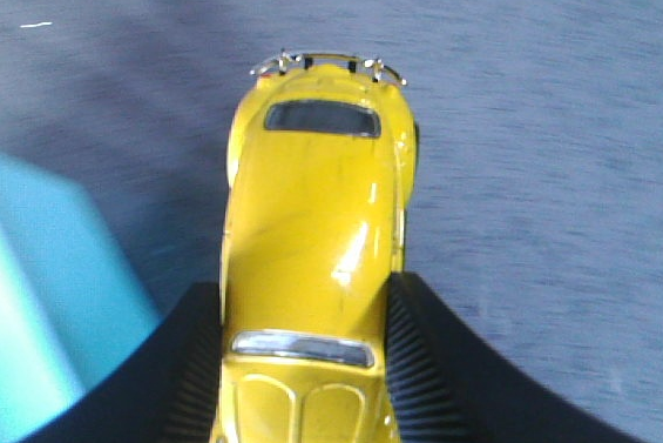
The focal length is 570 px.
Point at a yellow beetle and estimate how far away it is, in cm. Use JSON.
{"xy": [322, 152], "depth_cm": 11.9}
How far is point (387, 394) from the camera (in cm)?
11.3
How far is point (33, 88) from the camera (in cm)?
43.0
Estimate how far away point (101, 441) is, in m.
0.07
